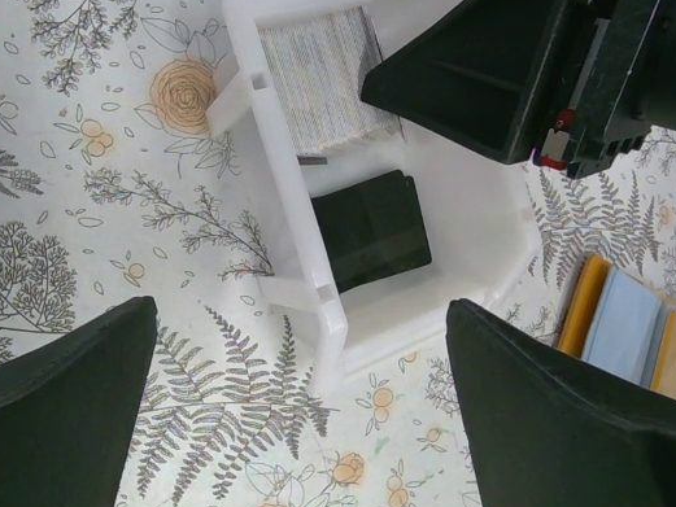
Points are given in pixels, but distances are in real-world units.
Query: Please estimate how far point 196,454 lies from point 69,292. No need to be exact.
Result: 10 centimeters.
Query: Depth reading at point 177,164? No need to be exact.
Result: 28 centimeters.
Query: Kindly provide the distance between point 243,130 and point 335,171. No need to be exact.
Result: 6 centimeters.
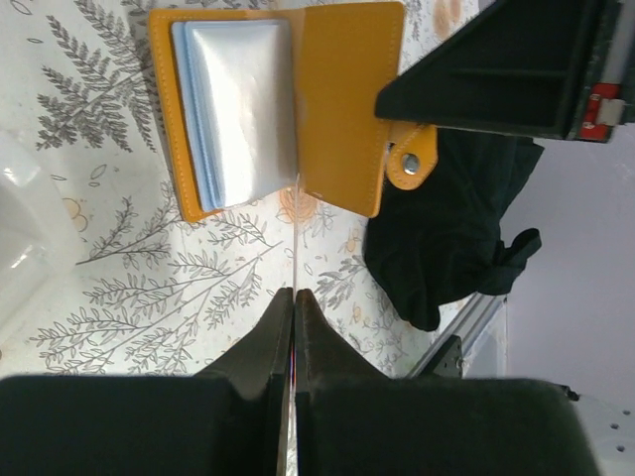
Query: Please estimate how far point 286,365 lies from point 455,222. No need to be exact.
Result: 35 centimeters.
Query: Depth reading at point 286,365? No need to be exact.
Result: 8 centimeters.
Query: Kindly provide the distance between point 153,52 and point 499,96. No need to be exact.
Result: 16 centimeters.
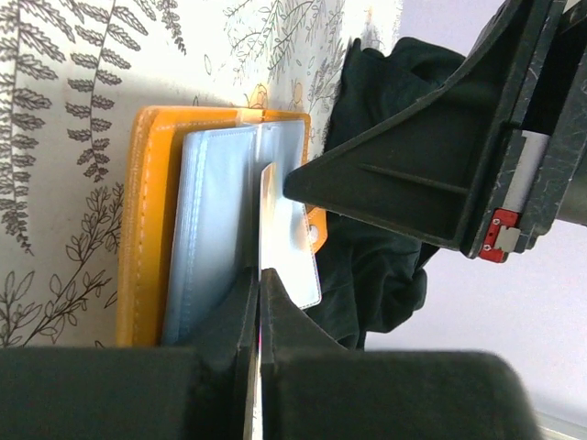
Query: Please estimate how far point 351,81 lies from point 248,181. No need to be exact.
Result: 17 centimeters.
Query: Depth reading at point 351,81? No need to be exact.
Result: 27 centimeters.
Query: Kindly provide the distance between point 283,48 and point 391,191. No need to be exact.
Result: 8 centimeters.
